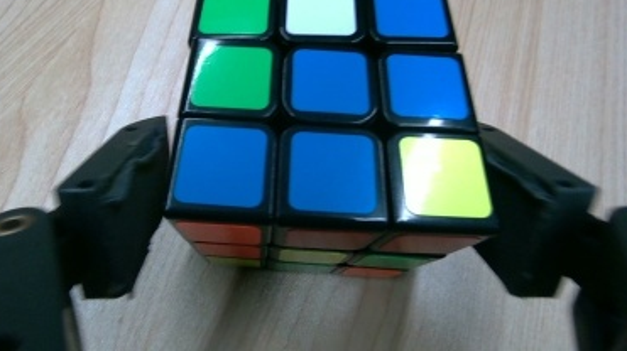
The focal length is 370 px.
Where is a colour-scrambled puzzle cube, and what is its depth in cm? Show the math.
Position in the image: (330, 98)
Edge pixels: (179, 129), (477, 129)
Span in pixels = 477 - 179 = 298 px
True span ≈ 5.7 cm
Distance = focal length × true span / span in pixels = 370 × 5.7 / 298 = 7.1 cm
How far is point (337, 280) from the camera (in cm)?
10.9
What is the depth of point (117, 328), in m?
0.10
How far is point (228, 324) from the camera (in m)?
0.10
